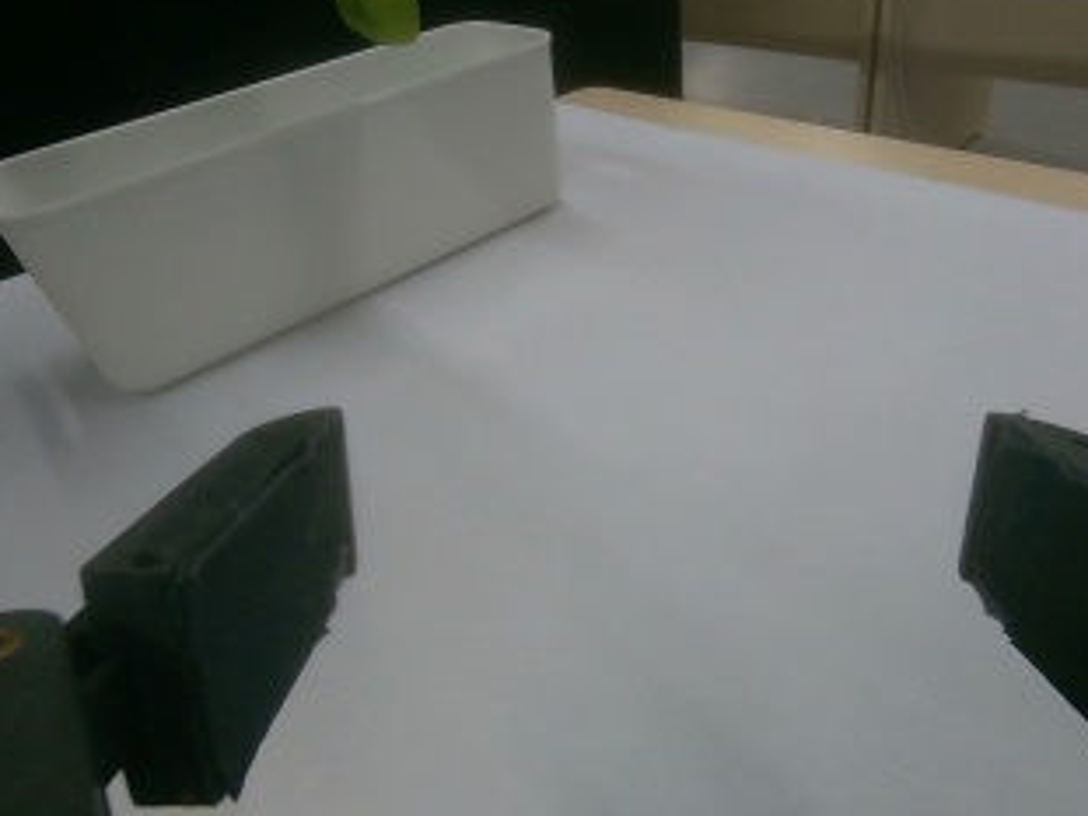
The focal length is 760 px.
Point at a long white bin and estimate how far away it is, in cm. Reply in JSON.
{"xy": [204, 222], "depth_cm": 32.8}
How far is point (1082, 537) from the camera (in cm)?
7.7
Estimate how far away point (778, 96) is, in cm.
242.1
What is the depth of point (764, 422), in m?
0.283
